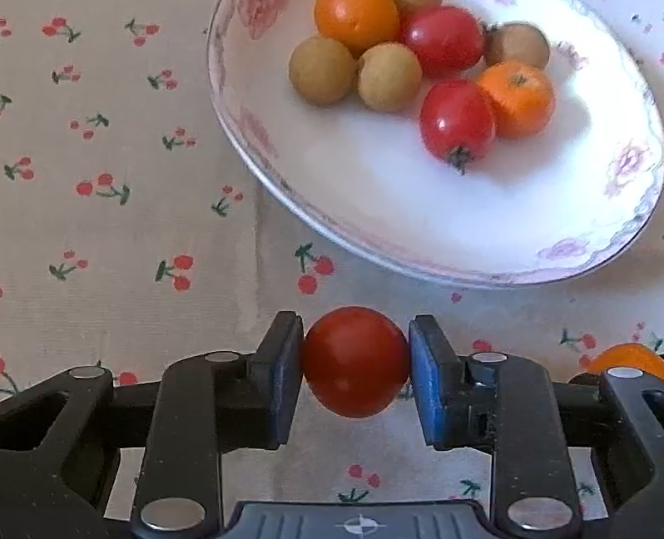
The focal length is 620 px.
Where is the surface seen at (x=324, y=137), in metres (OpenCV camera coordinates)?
(-0.003, -0.049, 0.229)

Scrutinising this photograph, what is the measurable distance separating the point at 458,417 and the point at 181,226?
0.13m

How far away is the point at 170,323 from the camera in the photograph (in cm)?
19.2

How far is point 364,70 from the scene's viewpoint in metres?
0.22

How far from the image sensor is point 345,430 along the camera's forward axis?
18.8cm

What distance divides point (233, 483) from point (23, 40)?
197 mm

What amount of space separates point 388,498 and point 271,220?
101 millimetres

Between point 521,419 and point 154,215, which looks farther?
point 154,215

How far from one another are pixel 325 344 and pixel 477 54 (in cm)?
15.6

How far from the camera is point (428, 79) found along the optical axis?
0.25 meters

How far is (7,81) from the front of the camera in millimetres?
219

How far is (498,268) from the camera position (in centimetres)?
20.9

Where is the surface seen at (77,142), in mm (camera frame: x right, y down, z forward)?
(-94, -45, 214)

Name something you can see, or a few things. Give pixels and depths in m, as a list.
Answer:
- white floral plate [529, 239]: 0.221 m
- red tomato [357, 361]: 0.144 m

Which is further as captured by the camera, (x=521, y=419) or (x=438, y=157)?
(x=438, y=157)

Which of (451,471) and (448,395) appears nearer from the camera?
(448,395)

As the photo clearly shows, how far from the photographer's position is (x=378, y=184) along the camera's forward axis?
0.23 meters

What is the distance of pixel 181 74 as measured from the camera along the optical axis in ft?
0.78
